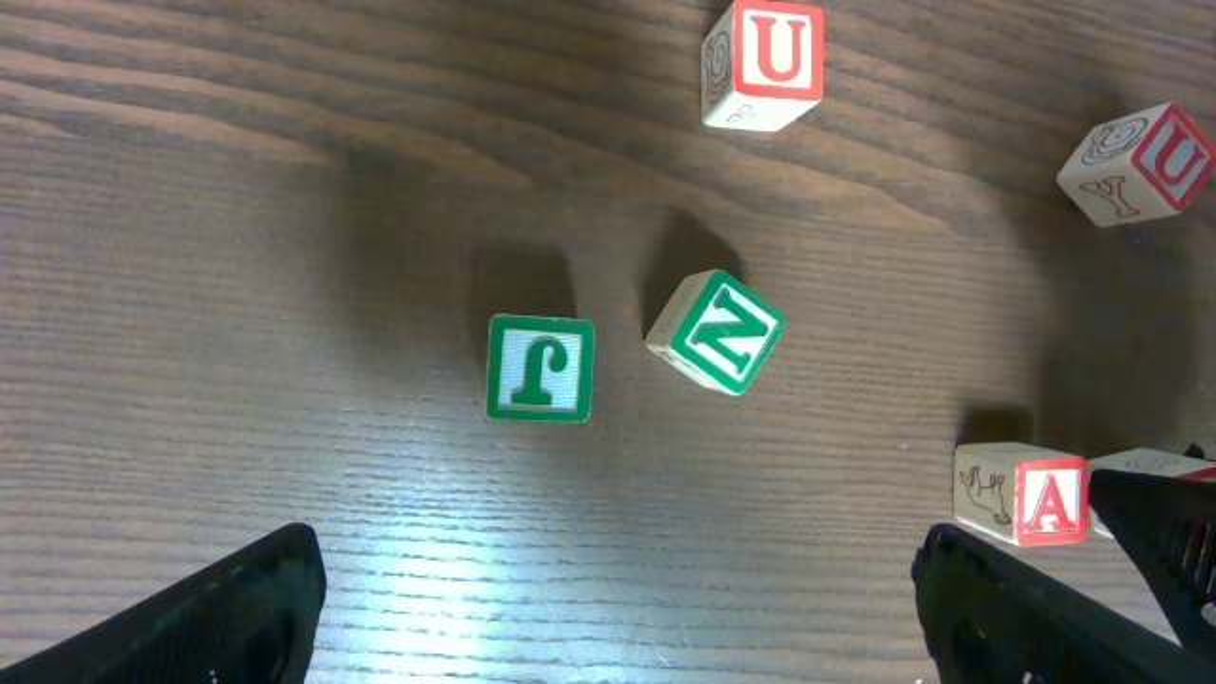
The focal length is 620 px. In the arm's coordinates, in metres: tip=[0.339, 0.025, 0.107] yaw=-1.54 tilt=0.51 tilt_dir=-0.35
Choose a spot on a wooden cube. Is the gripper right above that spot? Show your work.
Wooden cube: at (1019, 481)
Spot straight below the gripper: (539, 446)
Offset right in the picture ≈ 0.162 m
Offset up in the picture ≈ -0.011 m
Picture right, in the arm's axes = (cos(yaw), sin(yaw)) = (cos(-1.54), sin(-1.54)) = (0.031, -1.000)
Picture up, in the arm's axes = (-sin(yaw), cos(yaw)) = (1.000, 0.031)
Move = offset right × picture right + offset up × picture up = 0.162 × (0.031, -1.000) + (-0.011) × (1.000, 0.031) = (-0.006, -0.162) m
Goal = tip + move = (0.339, 0.025) + (-0.006, -0.162) = (0.333, -0.137) m
Length of the move = √((-0.006)² + (-0.162)²) = 0.162 m
Lined up (within 0.02 m)? 0.162 ≥ 0.02, so no
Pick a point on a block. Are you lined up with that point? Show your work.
Block: at (1137, 170)
Spot straight below the gripper: (539, 446)
Offset right in the picture ≈ 0.208 m
Offset up in the picture ≈ 0.100 m
Picture right, in the arm's axes = (cos(yaw), sin(yaw)) = (cos(-1.54), sin(-1.54)) = (0.031, -1.000)
Picture up, in the arm's axes = (-sin(yaw), cos(yaw)) = (1.000, 0.031)
Move = offset right × picture right + offset up × picture up = 0.208 × (0.031, -1.000) + 0.100 × (1.000, 0.031) = (0.106, -0.205) m
Goal = tip + move = (0.339, 0.025) + (0.106, -0.205) = (0.445, -0.180) m
Length of the move = √(0.106² + (-0.205)²) = 0.231 m
Lined up (within 0.02 m)? 0.231 ≥ 0.02, so no
